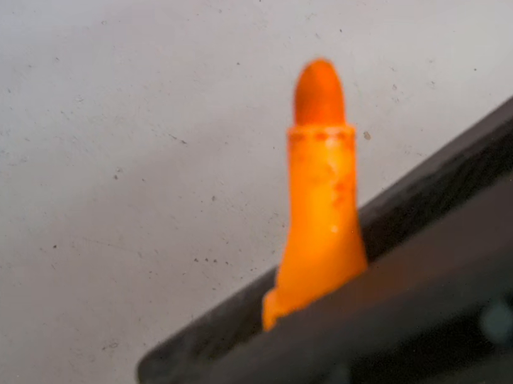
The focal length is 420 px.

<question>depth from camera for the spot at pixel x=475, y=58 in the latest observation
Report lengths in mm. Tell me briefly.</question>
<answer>Maybe 395 millimeters.</answer>
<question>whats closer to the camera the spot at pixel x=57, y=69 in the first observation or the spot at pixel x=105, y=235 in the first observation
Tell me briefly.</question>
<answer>The spot at pixel x=105, y=235 in the first observation is in front.</answer>
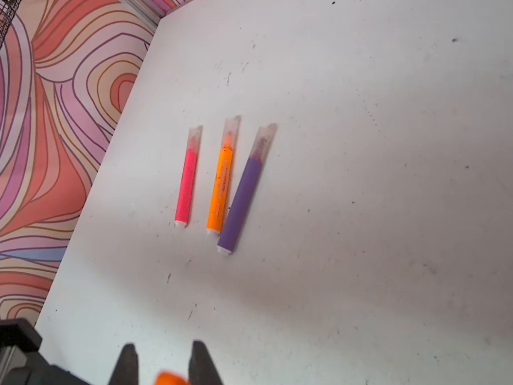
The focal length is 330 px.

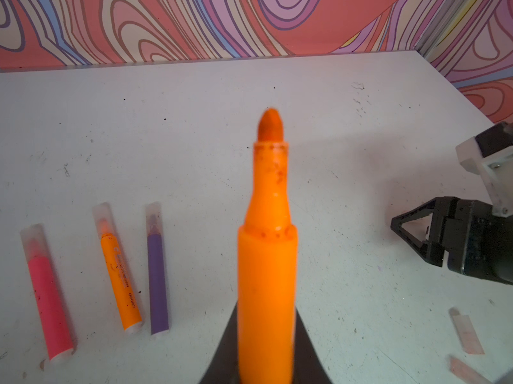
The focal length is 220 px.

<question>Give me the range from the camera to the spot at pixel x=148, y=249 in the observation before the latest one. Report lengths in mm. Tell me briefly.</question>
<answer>It's about 423 millimeters away.</answer>
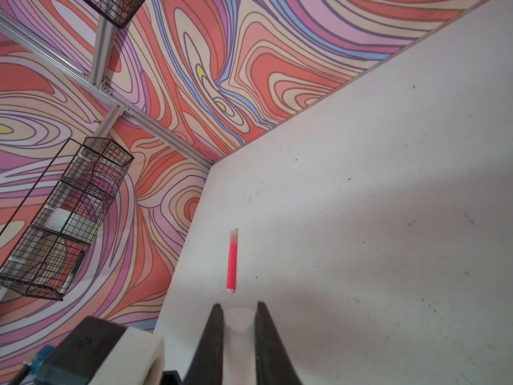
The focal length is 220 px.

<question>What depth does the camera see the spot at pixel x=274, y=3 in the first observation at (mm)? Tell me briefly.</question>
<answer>406 millimeters.</answer>
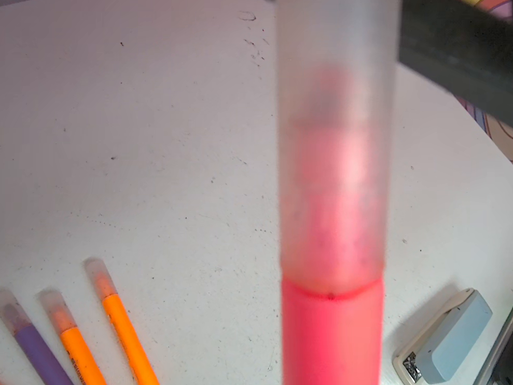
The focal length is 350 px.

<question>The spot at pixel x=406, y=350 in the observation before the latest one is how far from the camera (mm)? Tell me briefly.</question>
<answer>Approximately 221 millimeters.</answer>
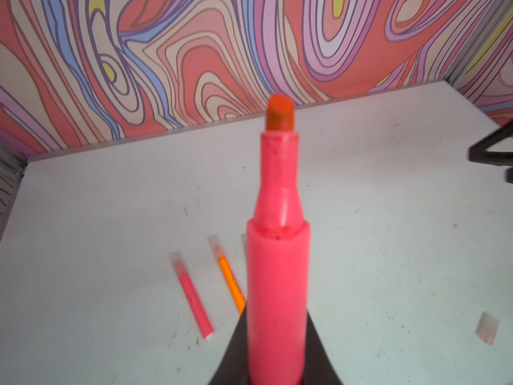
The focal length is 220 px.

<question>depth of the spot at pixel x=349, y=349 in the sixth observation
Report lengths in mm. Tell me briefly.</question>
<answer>Roughly 298 millimeters from the viewpoint.</answer>
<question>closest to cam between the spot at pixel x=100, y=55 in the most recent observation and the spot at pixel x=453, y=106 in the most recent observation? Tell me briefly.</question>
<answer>The spot at pixel x=100, y=55 in the most recent observation is closer to the camera.</answer>
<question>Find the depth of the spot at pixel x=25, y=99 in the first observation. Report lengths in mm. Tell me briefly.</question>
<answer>Approximately 328 millimeters.</answer>
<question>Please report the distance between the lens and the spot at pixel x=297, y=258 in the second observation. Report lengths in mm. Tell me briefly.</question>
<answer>Its depth is about 301 millimeters.</answer>
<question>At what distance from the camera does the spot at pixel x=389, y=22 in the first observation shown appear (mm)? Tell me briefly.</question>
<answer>Somewhere near 409 millimeters.</answer>
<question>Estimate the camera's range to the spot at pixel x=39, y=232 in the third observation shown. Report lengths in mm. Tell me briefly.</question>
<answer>The spot at pixel x=39, y=232 in the third observation shown sits about 245 millimeters away.</answer>
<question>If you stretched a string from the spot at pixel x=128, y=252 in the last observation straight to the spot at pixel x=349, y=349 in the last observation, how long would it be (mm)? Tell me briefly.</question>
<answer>Best guess: 378 millimeters.</answer>
